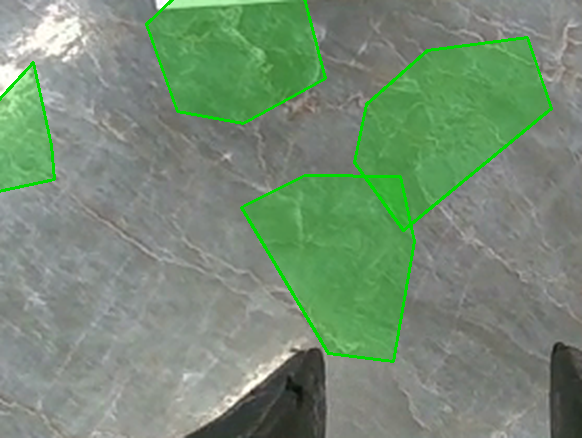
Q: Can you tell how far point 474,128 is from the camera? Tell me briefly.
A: From the lens, point 474,128 is about 269mm away.
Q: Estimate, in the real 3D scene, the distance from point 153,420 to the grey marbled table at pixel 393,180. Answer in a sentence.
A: Going straight from point 153,420 to the grey marbled table at pixel 393,180 covers 107mm.
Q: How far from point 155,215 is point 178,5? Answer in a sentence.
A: The vector from point 178,5 to point 155,215 has a length of 61mm.
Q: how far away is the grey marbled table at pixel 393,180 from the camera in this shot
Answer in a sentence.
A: From where the picture was taken, the grey marbled table at pixel 393,180 is about 266mm away.
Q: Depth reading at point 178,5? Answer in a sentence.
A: By my estimate, point 178,5 is 243mm from the camera.
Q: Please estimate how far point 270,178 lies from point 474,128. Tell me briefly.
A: Point 270,178 and point 474,128 are 70mm apart.
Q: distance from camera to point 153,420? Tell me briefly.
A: The z-distance from the camera to point 153,420 is 263mm.
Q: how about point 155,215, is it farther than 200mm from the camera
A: yes
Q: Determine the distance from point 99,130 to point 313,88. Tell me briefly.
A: Going straight from point 99,130 to point 313,88 covers 63mm.
